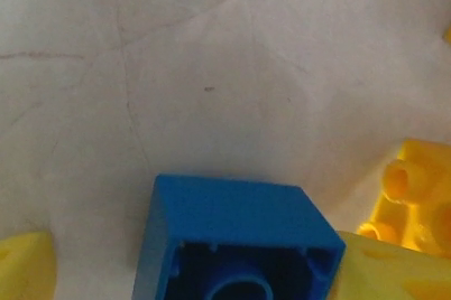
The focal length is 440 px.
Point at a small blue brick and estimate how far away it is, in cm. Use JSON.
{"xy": [239, 260], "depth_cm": 8.0}
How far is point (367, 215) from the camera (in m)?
0.105
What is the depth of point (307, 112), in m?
0.093
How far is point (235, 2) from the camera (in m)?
0.083
